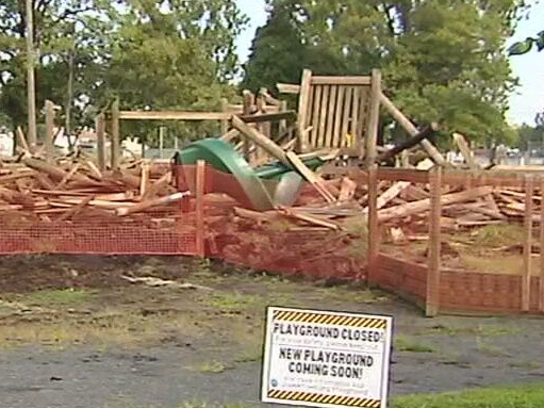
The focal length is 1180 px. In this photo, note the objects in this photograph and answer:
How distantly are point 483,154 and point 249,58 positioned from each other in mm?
13815

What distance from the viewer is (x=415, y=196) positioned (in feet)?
53.8

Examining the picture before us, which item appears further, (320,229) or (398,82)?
(398,82)

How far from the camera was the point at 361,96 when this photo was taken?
68.8 feet

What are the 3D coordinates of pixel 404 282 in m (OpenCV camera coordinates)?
(1.59, 0.95, 14.41)

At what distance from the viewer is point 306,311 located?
6039 millimetres

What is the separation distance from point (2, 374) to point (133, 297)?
16.8 ft

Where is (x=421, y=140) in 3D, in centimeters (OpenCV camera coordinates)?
(245, -105, 1967)

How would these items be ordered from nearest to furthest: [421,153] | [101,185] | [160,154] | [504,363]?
1. [504,363]
2. [101,185]
3. [421,153]
4. [160,154]

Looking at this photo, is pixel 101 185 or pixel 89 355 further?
pixel 101 185

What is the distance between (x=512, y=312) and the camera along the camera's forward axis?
42.8ft

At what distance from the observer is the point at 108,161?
23.9 m

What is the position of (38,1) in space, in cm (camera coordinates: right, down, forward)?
(-970, -841, 4884)

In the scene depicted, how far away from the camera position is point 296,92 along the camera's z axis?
21950 millimetres

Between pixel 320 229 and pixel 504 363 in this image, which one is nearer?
pixel 504 363

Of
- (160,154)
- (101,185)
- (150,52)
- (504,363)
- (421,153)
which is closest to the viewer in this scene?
(504,363)

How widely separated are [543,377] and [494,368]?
0.54 m

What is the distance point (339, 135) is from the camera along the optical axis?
68.0ft

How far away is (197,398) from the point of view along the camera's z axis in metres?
8.46

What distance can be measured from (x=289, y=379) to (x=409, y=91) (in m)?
46.6

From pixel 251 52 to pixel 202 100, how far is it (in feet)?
49.6

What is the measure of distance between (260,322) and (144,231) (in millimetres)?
5640

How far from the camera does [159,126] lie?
53471 mm
